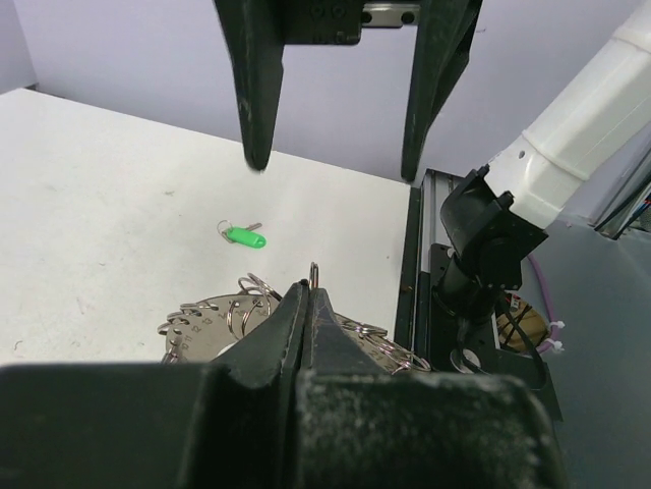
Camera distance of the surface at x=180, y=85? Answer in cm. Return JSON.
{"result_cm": 68.5}

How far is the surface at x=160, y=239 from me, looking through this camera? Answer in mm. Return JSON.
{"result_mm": 459}

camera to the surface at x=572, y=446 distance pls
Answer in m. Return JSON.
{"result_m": 0.346}

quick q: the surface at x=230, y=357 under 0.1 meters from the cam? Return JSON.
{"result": true}

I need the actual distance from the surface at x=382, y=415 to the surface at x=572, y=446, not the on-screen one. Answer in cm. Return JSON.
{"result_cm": 41.3}

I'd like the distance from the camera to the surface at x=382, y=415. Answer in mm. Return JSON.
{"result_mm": 31}

